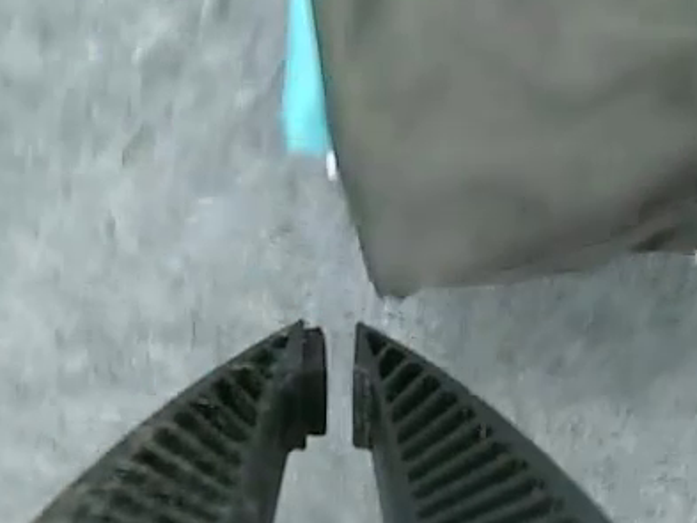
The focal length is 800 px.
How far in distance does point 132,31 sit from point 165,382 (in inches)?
5.19

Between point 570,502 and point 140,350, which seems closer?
point 570,502

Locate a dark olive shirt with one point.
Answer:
(612, 59)

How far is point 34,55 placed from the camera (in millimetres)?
301

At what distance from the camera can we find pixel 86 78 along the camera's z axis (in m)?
0.302

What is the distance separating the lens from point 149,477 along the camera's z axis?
3.82 inches

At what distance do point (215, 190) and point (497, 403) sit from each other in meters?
0.133

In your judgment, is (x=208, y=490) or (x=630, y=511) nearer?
(x=208, y=490)

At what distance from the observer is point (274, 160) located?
0.305m

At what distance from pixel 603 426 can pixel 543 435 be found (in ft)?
0.080

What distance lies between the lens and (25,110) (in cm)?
29.9

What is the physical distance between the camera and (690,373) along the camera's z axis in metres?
0.316

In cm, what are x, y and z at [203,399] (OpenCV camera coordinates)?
(-2.0, 1.9, 11.5)

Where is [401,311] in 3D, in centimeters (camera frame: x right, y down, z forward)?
(2.0, 1.9, 30.5)

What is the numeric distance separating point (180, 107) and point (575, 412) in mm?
190

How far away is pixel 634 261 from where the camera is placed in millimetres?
316

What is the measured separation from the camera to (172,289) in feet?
0.976
